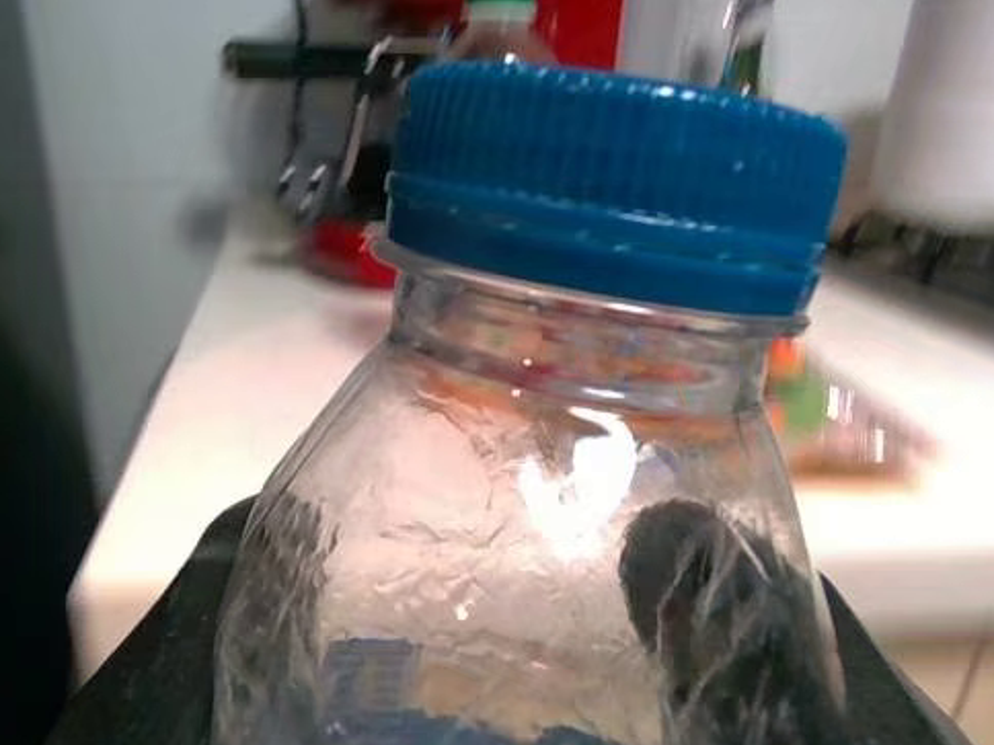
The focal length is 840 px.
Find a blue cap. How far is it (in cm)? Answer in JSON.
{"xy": [610, 175], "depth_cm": 5.9}
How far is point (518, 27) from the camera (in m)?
0.355
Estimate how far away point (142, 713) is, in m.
0.062
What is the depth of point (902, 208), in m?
0.665
